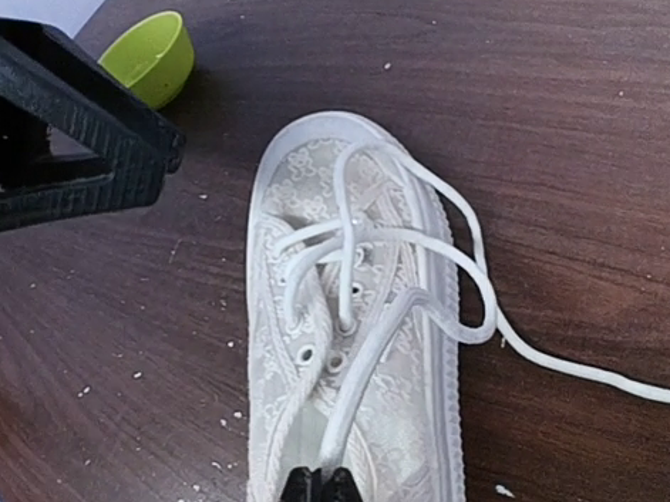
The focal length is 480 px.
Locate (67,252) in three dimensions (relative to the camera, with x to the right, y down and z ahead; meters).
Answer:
(-0.230, 0.003, 0.373)

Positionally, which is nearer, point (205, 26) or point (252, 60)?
point (252, 60)

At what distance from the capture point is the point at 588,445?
0.175 m

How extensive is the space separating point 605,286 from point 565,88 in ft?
0.414

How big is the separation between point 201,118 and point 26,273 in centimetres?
22.3

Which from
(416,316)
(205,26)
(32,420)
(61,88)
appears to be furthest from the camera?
(205,26)

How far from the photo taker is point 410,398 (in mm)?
164

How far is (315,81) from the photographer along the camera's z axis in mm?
342

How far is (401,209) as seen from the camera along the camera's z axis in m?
0.213

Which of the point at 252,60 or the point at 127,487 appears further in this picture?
the point at 252,60

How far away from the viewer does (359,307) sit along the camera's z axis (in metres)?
0.184

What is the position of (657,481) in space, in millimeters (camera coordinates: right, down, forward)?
(135, 97, 155)

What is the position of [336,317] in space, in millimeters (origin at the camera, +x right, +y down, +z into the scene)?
(1, 25, 181)

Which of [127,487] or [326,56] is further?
[326,56]

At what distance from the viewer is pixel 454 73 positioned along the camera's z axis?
11.57 inches

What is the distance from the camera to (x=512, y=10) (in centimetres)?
30.0

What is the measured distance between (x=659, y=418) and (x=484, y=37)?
25.7cm

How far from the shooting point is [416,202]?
8.37 inches

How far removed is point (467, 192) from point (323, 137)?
0.082m

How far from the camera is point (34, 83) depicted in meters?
0.104

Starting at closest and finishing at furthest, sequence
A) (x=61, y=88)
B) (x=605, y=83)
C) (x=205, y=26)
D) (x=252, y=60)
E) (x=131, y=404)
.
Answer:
(x=61, y=88)
(x=605, y=83)
(x=131, y=404)
(x=252, y=60)
(x=205, y=26)

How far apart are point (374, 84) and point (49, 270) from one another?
1.033ft
